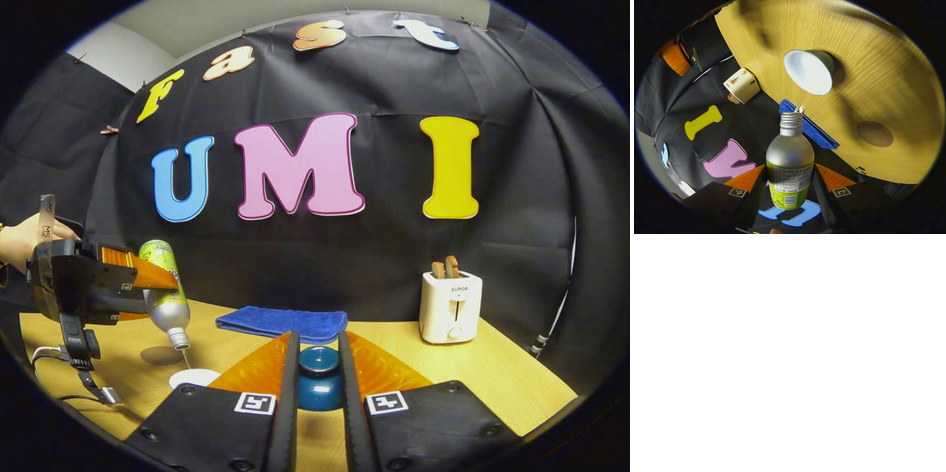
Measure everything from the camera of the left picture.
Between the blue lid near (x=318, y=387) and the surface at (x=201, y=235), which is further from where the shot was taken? The surface at (x=201, y=235)
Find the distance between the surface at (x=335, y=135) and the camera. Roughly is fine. 62 cm
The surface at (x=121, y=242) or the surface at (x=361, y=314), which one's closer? The surface at (x=361, y=314)
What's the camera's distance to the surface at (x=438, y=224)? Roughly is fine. 55 cm
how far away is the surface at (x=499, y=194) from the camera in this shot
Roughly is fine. 46 cm
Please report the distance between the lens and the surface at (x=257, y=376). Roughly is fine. 9 cm
